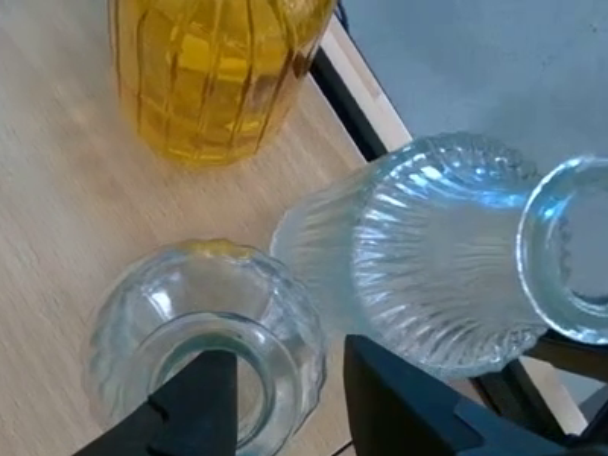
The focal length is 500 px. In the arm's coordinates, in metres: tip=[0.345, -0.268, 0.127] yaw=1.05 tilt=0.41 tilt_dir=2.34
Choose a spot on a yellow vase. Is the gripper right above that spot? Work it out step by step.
Yellow vase: at (212, 55)
Where the gripper would land: (290, 357)
Gap right in the image ≈ -0.018 m
Gap up in the image ≈ 0.067 m
Image right, in the arm's axes = (cos(yaw), sin(yaw)) = (cos(1.05), sin(1.05)) = (0.498, 0.867)
Image up, in the arm's axes = (-sin(yaw), cos(yaw)) = (-0.867, 0.498)
Move = gap right · image right + gap up · image up = -0.018 · (0.498, 0.867) + 0.067 · (-0.867, 0.498) = (-0.067, 0.018) m
Target = tip + move = (0.345, -0.268) + (-0.067, 0.018) = (0.278, -0.250) m
Length of the move = √((-0.067)² + 0.018²) = 0.069 m
Lined up (within 0.02 m)? 0.069 ≥ 0.02, so no
